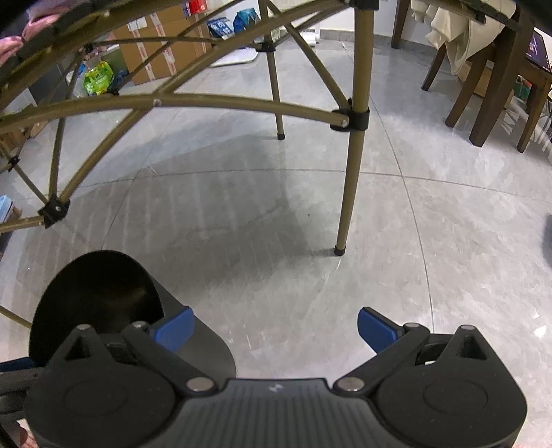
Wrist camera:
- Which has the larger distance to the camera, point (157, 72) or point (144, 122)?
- point (157, 72)
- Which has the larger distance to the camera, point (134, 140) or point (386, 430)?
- point (134, 140)
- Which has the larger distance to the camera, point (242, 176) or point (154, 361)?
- point (242, 176)
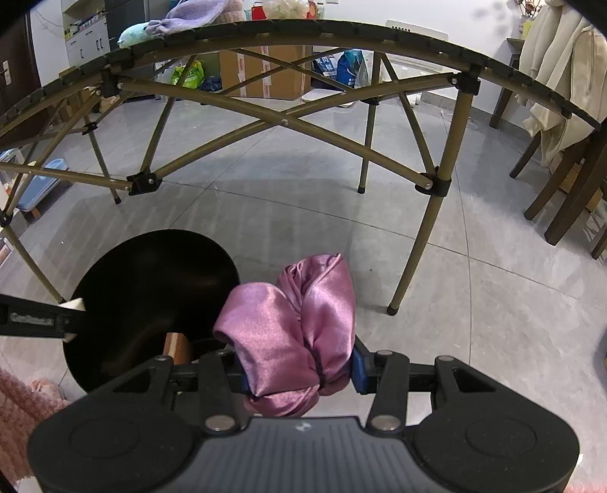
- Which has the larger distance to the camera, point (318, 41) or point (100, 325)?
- point (100, 325)
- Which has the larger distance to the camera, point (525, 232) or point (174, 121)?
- point (174, 121)
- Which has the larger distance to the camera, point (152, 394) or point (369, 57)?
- point (369, 57)
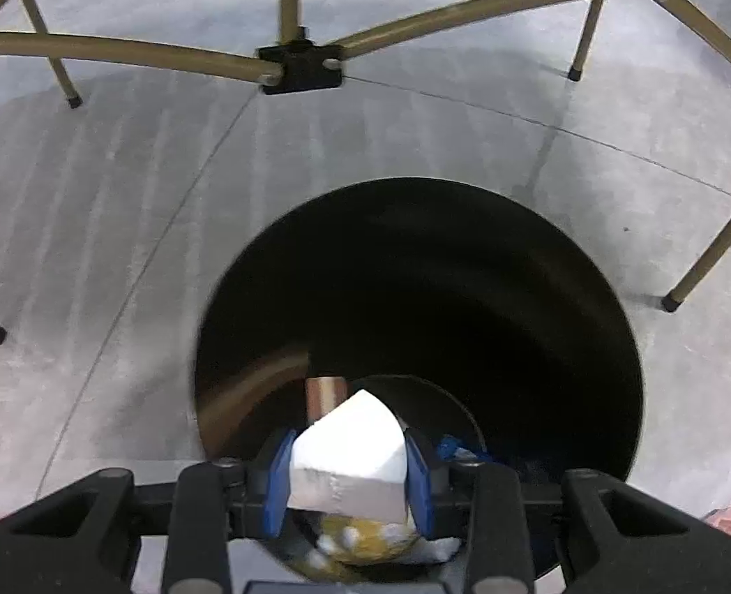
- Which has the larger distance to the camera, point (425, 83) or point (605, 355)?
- point (425, 83)
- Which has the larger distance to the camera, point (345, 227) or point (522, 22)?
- point (522, 22)
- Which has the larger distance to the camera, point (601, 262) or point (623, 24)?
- point (623, 24)
